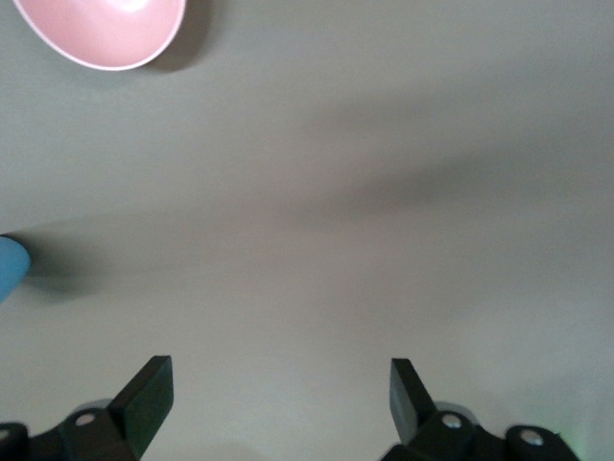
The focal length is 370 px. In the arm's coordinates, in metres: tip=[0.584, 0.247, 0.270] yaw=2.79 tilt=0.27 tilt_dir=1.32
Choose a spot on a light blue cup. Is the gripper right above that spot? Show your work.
Light blue cup: at (13, 254)
Going straight down, the gripper lands at: (290, 194)
Error right in the image ≈ -0.307 m
Error up in the image ≈ -0.056 m
Image right, in the arm's axes = (cos(yaw), sin(yaw)) = (cos(2.79), sin(2.79)) = (-0.939, 0.344)
Image up, in the arm's axes = (-sin(yaw), cos(yaw)) = (-0.344, -0.939)
Move = error right · image right + error up · image up = -0.307 · (-0.939, 0.344) + (-0.056) · (-0.344, -0.939) = (0.308, -0.053) m
Target = tip + move = (0.584, 0.247) + (0.308, -0.053) = (0.892, 0.194) m
Length of the move = √(0.308² + (-0.053)²) = 0.313 m
Lined up (within 0.02 m)? 0.313 ≥ 0.02, so no
